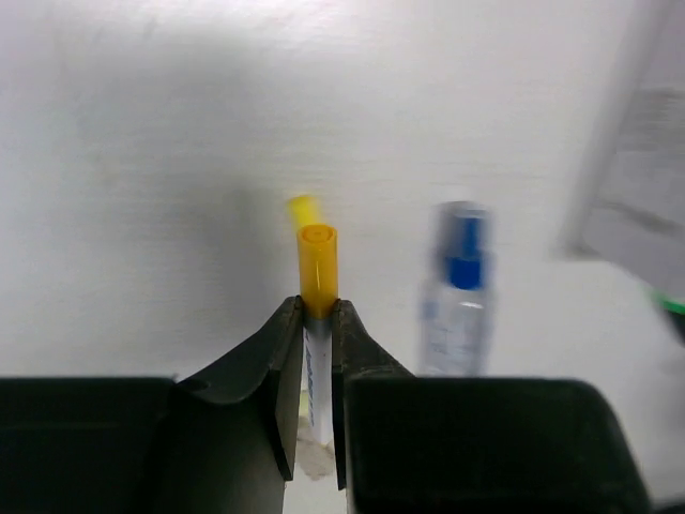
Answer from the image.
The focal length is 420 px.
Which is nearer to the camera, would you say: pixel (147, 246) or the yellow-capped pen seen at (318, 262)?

The yellow-capped pen seen at (318, 262)

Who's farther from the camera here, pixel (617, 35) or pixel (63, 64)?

Pixel (617, 35)

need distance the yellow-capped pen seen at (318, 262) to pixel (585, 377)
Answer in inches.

About 11.5 inches

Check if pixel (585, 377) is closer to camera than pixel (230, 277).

No

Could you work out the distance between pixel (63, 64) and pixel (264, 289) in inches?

About 4.8 inches

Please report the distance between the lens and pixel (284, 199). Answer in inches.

About 7.6 inches

